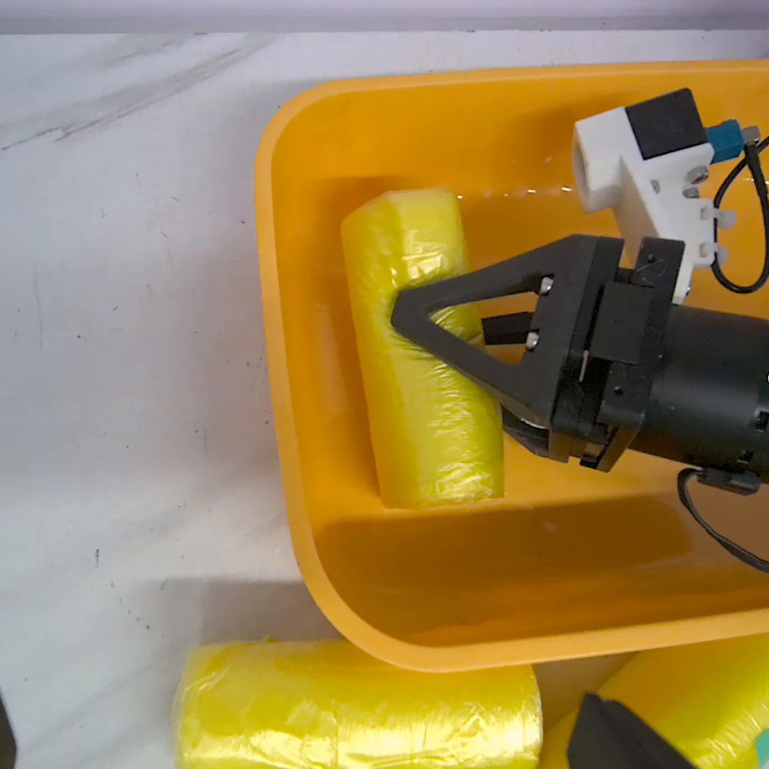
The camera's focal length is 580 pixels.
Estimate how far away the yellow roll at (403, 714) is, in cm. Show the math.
Physical span ≈ 13.5 cm
Opposite edges: (177, 723), (540, 709)
Apparent span = √((540 − 177)² + (723 − 709)²) = 363 px
Distance = focal length × physical span / apparent span = 580 × 13.5 / 363 = 21.6 cm
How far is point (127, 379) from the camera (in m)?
0.294
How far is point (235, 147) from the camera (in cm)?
34.5
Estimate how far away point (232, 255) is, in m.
0.321
